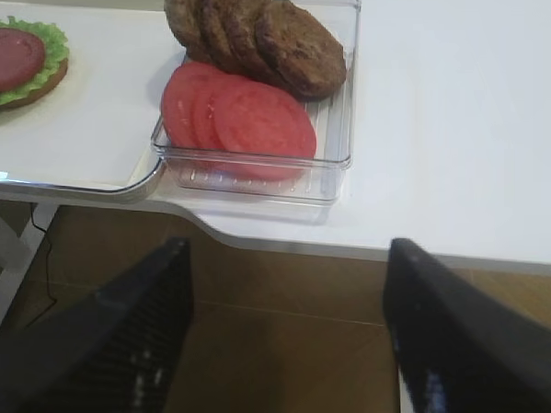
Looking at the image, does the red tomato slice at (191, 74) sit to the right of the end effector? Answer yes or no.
No.
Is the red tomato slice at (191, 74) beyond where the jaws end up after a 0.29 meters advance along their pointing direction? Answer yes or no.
No.
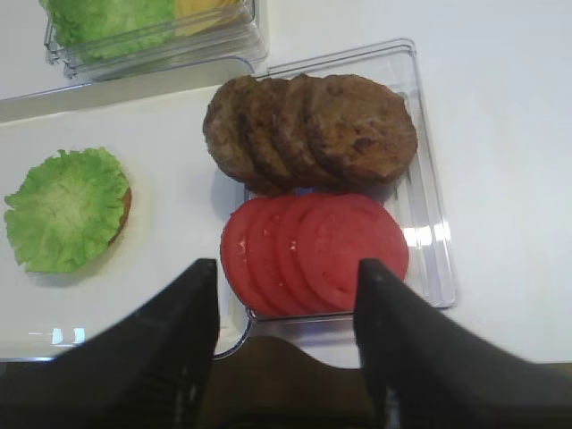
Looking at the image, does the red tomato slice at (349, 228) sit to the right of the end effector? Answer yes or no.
Yes.
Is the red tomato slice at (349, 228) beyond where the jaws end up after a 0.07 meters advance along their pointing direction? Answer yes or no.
Yes.
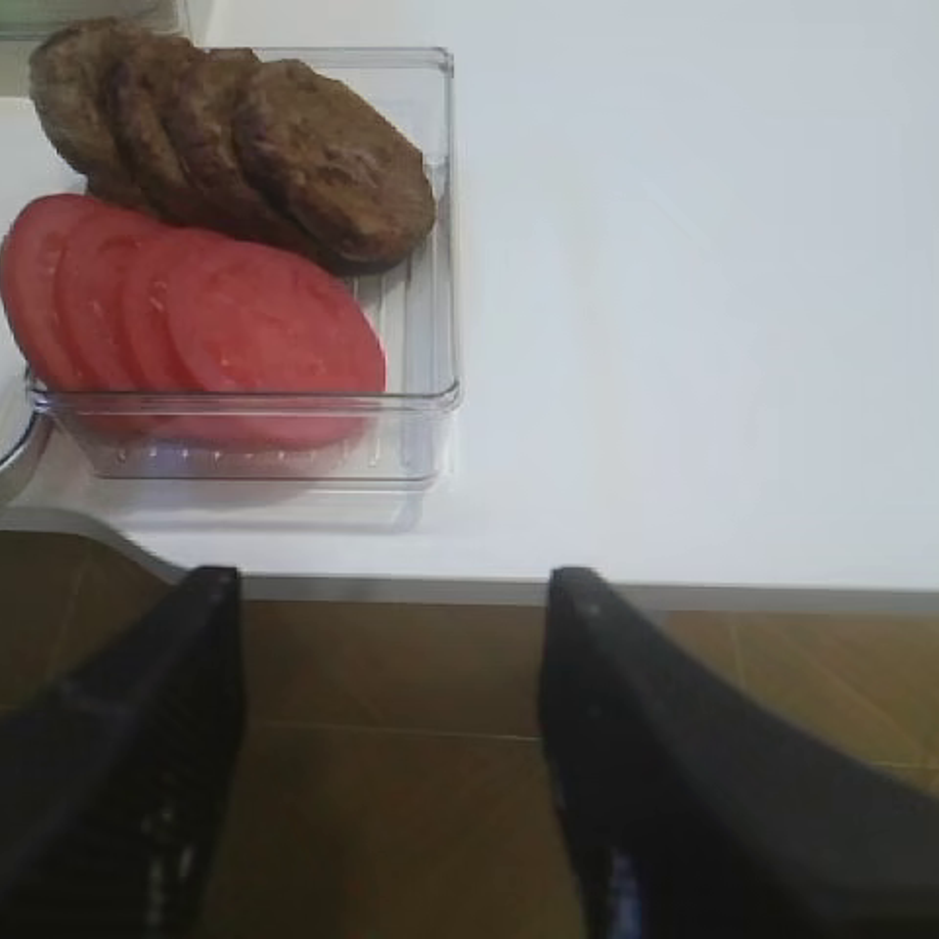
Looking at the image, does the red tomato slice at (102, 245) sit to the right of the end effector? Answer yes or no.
No.
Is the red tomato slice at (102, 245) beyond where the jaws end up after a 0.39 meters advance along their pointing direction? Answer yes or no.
No.
